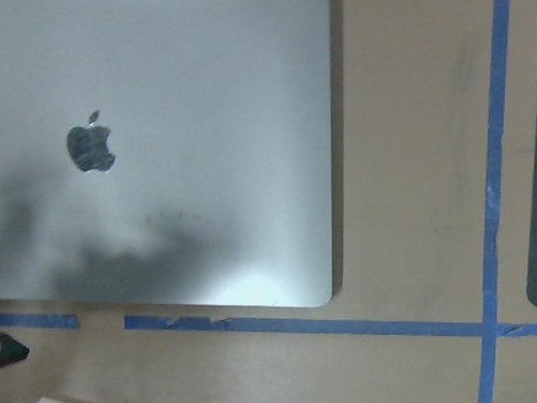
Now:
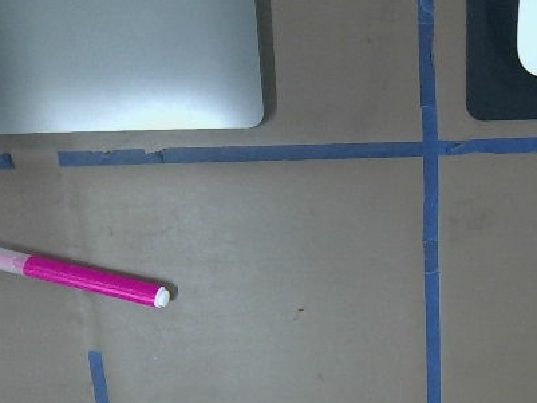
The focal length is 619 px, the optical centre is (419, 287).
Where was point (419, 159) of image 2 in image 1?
[478, 339]
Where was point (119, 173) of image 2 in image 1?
[184, 339]
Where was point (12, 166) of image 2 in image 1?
[77, 326]
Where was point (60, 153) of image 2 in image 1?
[127, 317]
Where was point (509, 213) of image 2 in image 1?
out of view
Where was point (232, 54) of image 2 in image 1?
[304, 238]
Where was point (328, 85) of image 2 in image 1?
[395, 268]
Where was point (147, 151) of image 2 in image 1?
[213, 319]
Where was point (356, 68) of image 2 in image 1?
[423, 255]
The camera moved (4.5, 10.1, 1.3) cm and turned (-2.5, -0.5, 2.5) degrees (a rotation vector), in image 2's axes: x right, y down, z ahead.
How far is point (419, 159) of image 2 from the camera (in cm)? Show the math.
Same point in image 1: (478, 339)
Lens distortion: small
Corrected for the turn = (478, 339) rotated by (2.5, 0.5, -2.5) degrees = (485, 309)
Shift in y = 309 - 159 = 150 px
Pixels from centre = 309 - 287 = 22 px
Depth = (focal length * move down - pixels from centre * move ahead) / shift = (619 * 10.1 - 22 * 1.3) / 150 = (6251.9 - 28.6) / 150 = 6223.3 / 150 = 41.5 cm
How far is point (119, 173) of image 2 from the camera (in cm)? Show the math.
Same point in image 1: (184, 339)
Lens distortion: small
Corrected for the turn = (184, 339) rotated by (2.5, 0.5, -2.5) degrees = (193, 322)
Shift in y = 322 - 173 = 149 px
Pixels from centre = 322 - 287 = 35 px
Depth = (focal length * move down - pixels from centre * move ahead) / shift = (619 * 10.1 - 35 * 1.3) / 149 = (6251.9 - 45.5) / 149 = 6206.4 / 149 = 41.7 cm
